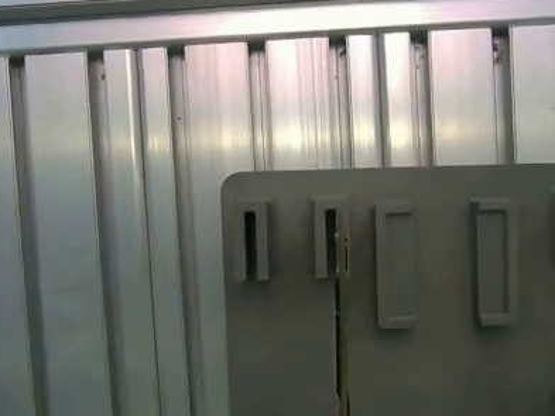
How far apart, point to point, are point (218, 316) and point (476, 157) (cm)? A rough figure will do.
~15 centimeters.

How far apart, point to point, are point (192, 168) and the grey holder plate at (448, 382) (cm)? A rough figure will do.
~16 centimeters.

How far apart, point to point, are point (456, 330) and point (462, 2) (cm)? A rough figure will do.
~16 centimeters.

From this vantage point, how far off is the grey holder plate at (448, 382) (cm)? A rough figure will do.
~26 centimeters.

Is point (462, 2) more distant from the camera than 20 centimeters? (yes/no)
Yes.

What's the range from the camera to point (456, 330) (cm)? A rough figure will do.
~26 centimeters.

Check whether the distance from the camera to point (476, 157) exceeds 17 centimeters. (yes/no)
Yes.

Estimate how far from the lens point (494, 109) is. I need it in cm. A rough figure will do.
~27 centimeters.

